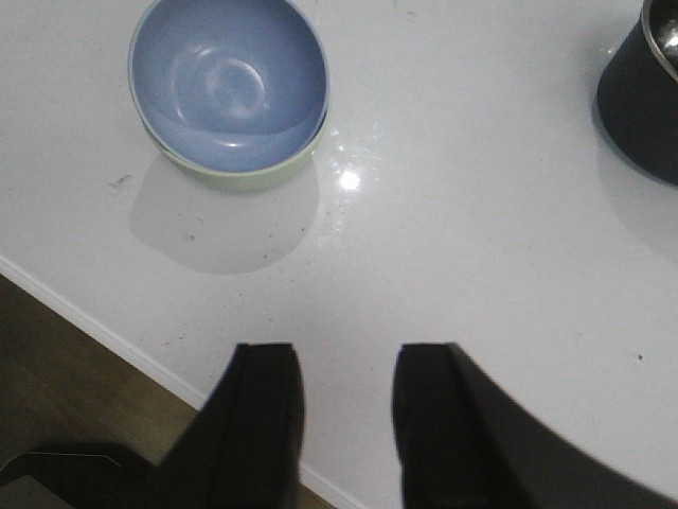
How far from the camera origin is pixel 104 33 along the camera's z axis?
18.36 inches

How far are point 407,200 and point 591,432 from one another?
0.671 ft

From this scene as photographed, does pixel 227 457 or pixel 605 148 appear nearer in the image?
pixel 227 457

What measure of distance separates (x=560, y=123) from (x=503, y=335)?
0.673 feet

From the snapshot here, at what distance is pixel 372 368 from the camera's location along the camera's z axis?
13.98 inches

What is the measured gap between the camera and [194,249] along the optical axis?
0.384m

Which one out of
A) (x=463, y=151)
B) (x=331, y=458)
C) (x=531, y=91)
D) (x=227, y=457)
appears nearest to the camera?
(x=227, y=457)

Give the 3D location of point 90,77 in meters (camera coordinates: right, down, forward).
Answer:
(-0.207, -0.139, 0.445)

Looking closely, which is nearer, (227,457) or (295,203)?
(227,457)

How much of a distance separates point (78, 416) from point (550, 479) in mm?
1127

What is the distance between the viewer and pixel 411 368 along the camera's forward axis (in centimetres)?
10.6

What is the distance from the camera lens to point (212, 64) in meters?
0.403

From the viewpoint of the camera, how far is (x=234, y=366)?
0.346 feet

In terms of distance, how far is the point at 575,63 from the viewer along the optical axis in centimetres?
49.0

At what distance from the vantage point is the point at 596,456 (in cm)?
34.0

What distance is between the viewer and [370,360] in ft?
1.173

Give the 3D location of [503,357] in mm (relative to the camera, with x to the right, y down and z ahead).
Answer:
(117, 80, 364)

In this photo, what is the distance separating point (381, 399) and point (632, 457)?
166 millimetres

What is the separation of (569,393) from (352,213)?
0.198 m

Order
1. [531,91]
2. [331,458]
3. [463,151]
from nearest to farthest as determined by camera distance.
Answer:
1. [331,458]
2. [463,151]
3. [531,91]

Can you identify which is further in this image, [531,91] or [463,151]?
[531,91]

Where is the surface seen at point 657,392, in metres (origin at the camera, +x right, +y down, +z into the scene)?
(0.221, 0.103, 0.361)

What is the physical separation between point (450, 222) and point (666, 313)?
0.169 m
